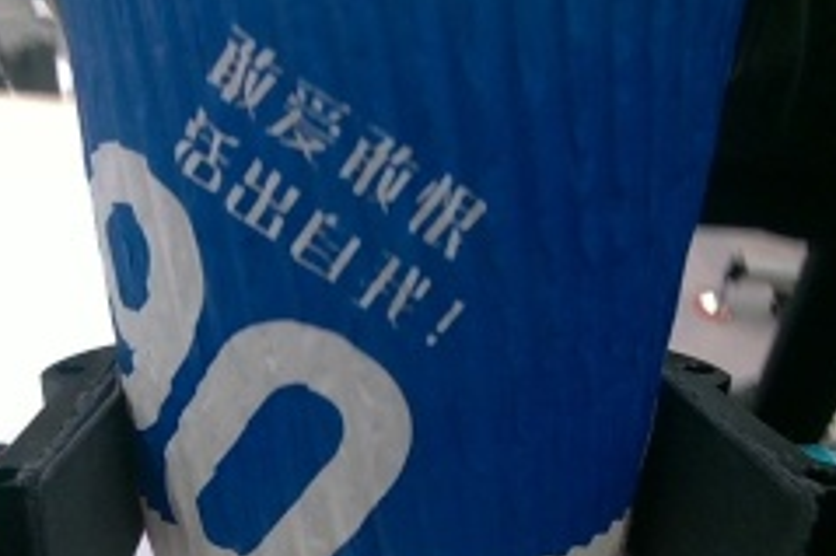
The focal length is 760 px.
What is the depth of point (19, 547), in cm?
7.2
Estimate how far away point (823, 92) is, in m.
0.289
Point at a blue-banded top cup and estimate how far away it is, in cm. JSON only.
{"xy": [397, 145], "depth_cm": 6.0}
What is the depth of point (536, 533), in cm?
7.7
